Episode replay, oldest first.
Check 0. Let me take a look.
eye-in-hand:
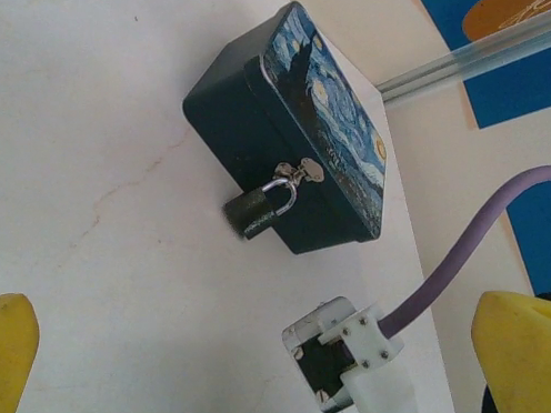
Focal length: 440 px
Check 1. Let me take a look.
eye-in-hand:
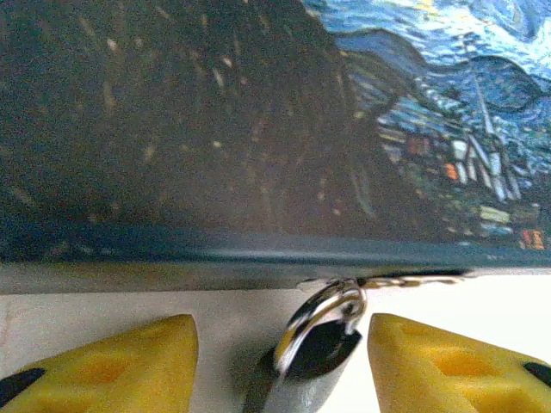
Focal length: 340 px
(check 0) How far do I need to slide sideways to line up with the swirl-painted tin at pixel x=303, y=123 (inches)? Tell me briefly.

Just about 1.4 inches right.

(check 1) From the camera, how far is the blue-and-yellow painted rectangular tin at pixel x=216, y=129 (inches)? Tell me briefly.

The depth is 1.4 inches.

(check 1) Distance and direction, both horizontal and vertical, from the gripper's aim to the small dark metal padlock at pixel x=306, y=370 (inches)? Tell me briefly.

Shift it 0.2 inches right and 0.0 inches down.

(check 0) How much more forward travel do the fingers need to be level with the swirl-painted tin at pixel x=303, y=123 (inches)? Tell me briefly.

Something like 8.2 inches.

